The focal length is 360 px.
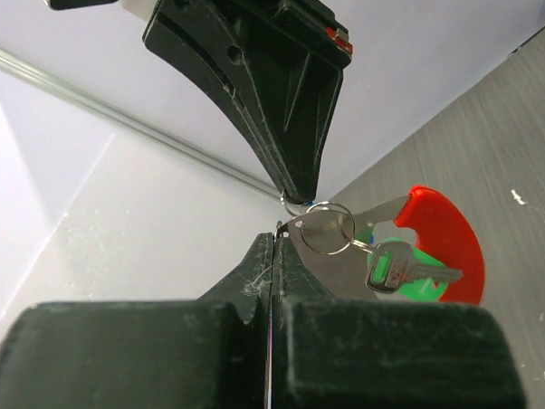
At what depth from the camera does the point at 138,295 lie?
28.67 inches

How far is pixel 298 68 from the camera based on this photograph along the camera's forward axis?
190mm

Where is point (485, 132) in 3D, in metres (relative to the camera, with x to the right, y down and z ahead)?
(0.362, -0.122, 0.592)

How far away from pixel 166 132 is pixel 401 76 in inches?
23.37

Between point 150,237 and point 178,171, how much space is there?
0.206 metres

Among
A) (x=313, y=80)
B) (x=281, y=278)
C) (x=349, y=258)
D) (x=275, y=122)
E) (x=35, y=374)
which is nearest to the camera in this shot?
(x=35, y=374)

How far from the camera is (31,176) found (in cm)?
73.5

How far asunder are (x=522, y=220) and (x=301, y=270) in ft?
1.633

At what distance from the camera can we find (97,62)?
2.635 feet

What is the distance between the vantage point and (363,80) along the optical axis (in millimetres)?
751

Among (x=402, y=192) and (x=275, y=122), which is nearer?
(x=275, y=122)

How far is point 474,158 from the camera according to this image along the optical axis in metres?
0.590

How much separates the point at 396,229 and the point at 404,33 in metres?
0.646

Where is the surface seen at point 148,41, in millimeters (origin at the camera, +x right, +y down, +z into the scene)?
(-64, -85, 182)

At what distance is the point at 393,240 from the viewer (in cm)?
14.8

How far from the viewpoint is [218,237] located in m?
0.894

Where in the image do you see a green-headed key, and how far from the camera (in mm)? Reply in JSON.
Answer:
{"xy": [428, 290], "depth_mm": 154}

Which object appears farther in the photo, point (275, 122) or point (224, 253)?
point (224, 253)

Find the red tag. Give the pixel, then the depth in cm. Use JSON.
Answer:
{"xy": [444, 242], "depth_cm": 14.9}
